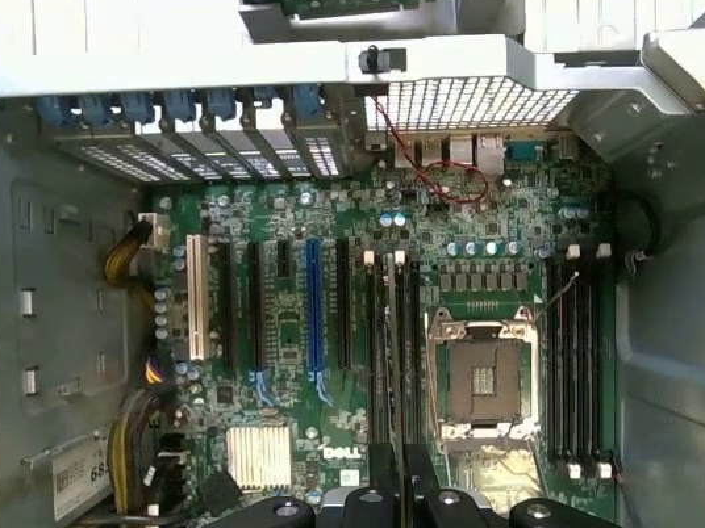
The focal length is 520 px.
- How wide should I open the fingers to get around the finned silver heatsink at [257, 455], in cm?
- My estimate is 4.4 centimeters.
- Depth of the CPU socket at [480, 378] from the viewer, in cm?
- Depth: 36.1 centimeters.
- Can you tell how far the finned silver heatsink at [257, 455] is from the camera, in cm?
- Estimated at 36.7 centimeters.
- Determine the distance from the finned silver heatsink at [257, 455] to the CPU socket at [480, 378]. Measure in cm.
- Best guess: 16.7 centimeters.
